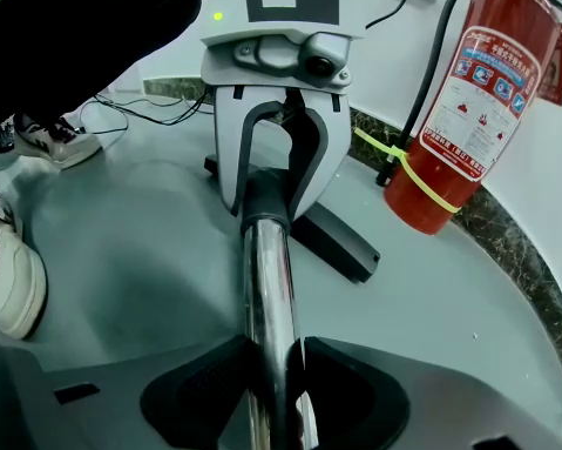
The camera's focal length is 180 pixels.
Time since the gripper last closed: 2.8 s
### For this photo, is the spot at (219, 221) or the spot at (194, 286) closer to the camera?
the spot at (194, 286)

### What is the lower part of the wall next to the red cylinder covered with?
A strip of dark, marbled baseboard runs along the bottom of the wall next to it.

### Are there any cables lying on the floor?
Yes, there are.

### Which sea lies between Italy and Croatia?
The Adriatic Sea lies between Italy and Croatia.

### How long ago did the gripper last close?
2.8 s ago

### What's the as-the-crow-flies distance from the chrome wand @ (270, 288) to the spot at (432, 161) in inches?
11.2 inches

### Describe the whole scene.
A shiny metal tube with a black collar runs up the middle of the view, between a dark gripper at the bottom and a white and grey two-jawed device at the top. The floor is smooth and grey-green, with a red fire extinguisher by the white wall on the right. On the left are some shoes, a dark sleeve-like shape and black cables on the floor.

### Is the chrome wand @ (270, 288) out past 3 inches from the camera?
yes

